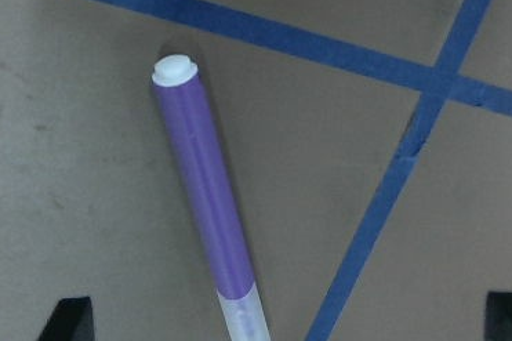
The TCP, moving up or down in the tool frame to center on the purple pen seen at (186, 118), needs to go 3.8cm up.
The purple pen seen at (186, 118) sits 7.4cm from the gripper's fingertips.
